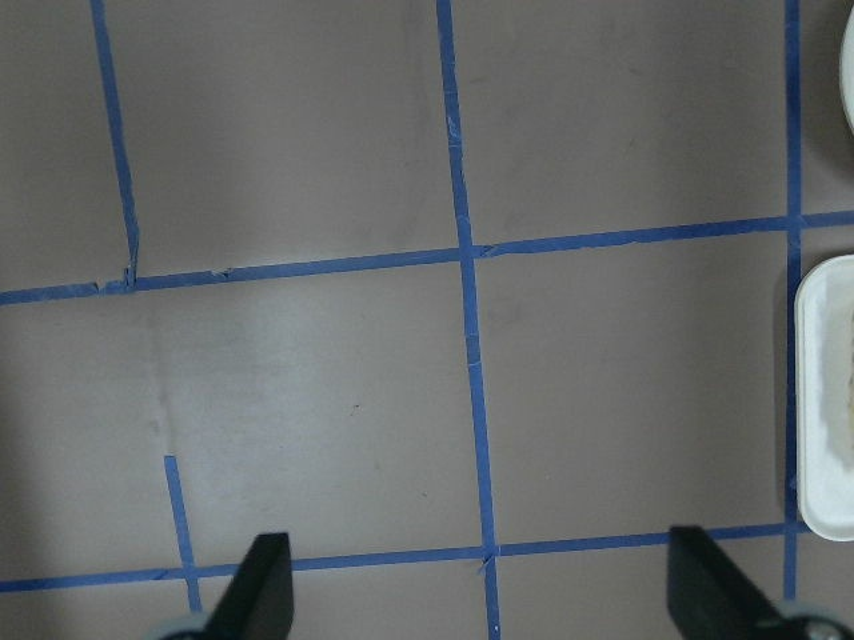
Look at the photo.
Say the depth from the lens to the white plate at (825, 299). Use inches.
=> 17.9 inches
